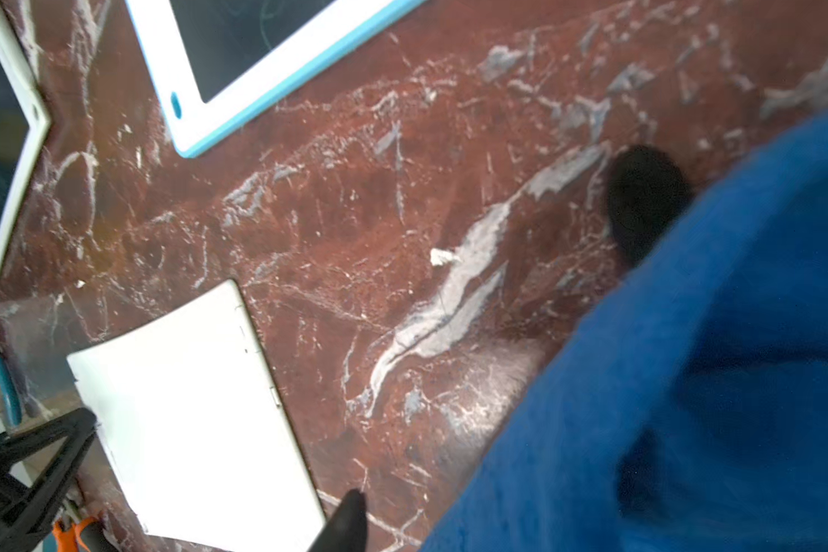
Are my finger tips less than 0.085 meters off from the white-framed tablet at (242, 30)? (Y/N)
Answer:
N
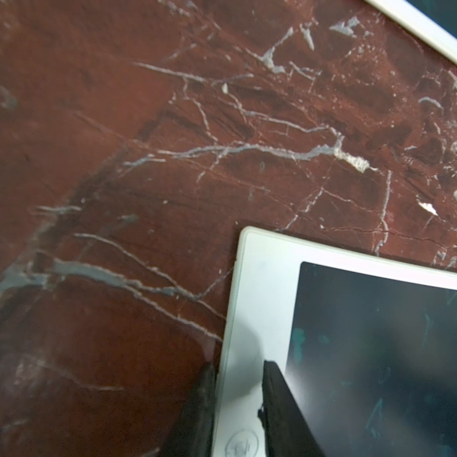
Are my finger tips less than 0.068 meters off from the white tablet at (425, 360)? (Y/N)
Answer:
N
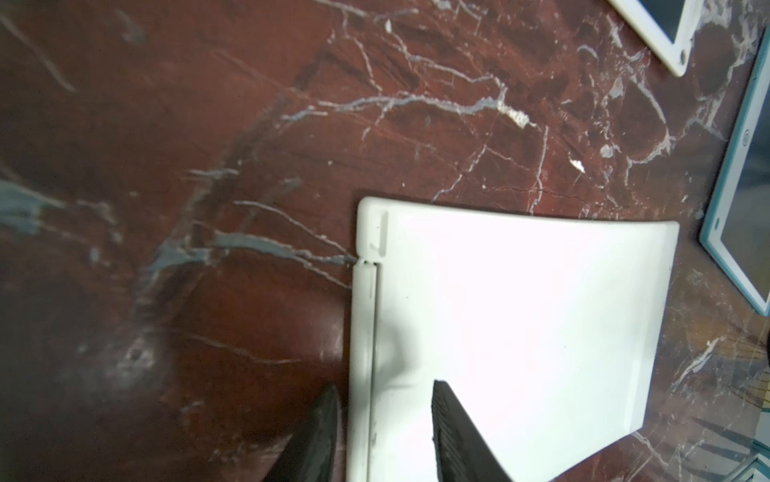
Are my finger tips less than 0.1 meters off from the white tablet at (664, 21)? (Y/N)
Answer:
N
